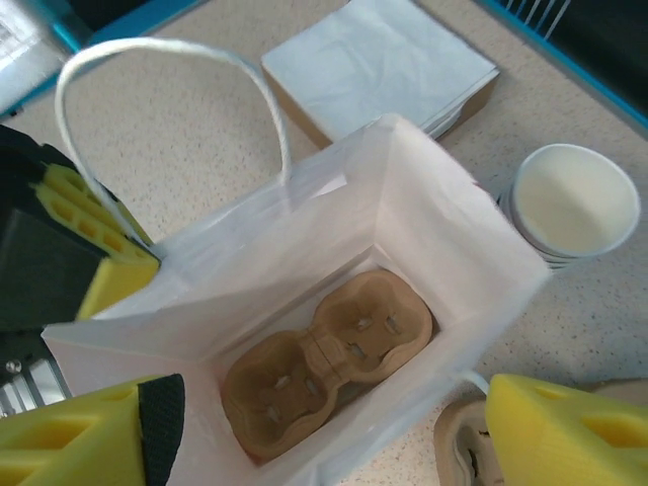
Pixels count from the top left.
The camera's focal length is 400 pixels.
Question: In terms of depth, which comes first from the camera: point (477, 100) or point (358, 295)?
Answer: Point (358, 295)

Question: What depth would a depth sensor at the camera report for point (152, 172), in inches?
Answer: 20.2 inches

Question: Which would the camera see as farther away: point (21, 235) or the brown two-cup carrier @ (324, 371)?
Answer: The brown two-cup carrier @ (324, 371)

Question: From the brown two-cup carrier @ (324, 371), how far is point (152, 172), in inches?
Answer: 13.4 inches

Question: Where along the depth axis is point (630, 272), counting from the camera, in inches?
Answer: 17.1 inches

